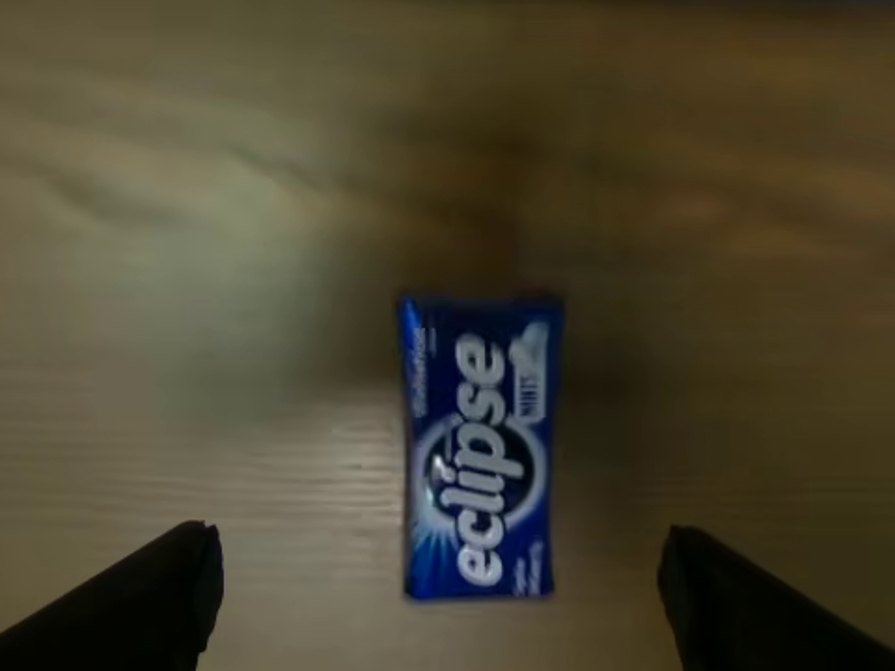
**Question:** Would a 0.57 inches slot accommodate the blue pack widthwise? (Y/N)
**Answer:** N

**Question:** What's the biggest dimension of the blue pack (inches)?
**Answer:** 2.8 inches

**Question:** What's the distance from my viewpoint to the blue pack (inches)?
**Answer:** 5.2 inches

